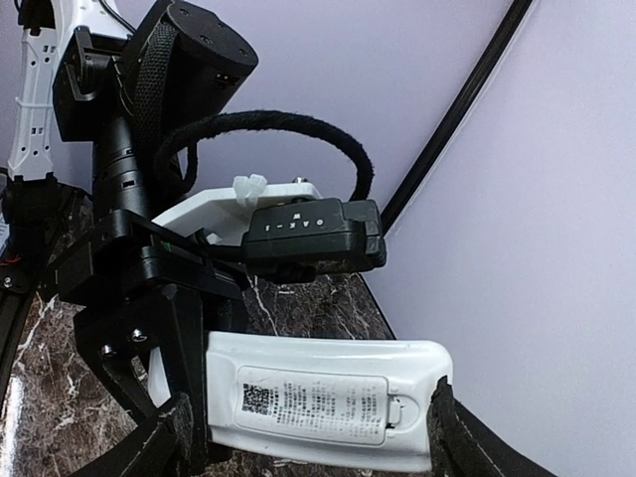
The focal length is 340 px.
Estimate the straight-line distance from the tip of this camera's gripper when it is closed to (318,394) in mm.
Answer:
16

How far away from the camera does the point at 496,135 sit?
65.0 centimetres

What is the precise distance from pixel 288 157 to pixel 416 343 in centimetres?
64.5

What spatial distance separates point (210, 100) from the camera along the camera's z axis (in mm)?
151

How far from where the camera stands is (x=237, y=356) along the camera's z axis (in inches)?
4.91

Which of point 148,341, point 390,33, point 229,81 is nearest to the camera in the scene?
point 148,341

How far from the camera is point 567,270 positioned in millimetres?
464

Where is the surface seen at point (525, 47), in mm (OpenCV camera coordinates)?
(506, -449, 597)

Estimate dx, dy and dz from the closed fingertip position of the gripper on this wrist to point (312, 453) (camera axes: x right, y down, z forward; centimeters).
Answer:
(0.1, 2.7, 1.5)

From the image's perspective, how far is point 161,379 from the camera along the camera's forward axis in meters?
0.124

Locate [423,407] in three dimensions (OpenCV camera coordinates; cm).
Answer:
(3.7, 5.4, 9.6)

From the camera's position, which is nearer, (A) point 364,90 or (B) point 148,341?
(B) point 148,341

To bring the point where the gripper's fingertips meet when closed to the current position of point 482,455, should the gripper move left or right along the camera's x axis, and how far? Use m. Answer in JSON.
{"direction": "right", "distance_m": 0.038}

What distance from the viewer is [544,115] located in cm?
54.8

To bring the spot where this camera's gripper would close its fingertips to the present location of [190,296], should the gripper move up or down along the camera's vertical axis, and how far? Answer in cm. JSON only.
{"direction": "up", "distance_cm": 2.9}

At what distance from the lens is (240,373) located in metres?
0.121

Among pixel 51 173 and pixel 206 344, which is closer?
pixel 206 344

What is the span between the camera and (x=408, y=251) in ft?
2.652

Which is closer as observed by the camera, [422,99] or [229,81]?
[229,81]

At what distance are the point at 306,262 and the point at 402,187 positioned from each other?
2.540 feet

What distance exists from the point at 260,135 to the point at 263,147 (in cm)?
2.7

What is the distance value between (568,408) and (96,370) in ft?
2.042

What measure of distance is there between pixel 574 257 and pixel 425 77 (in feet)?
1.643

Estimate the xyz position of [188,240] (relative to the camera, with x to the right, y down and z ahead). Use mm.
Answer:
(-54, 1, 148)

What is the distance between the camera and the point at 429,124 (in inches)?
30.42

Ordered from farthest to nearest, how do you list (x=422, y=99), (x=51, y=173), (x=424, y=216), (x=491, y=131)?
(x=424, y=216) > (x=422, y=99) > (x=491, y=131) > (x=51, y=173)

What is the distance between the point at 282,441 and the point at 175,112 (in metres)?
0.152
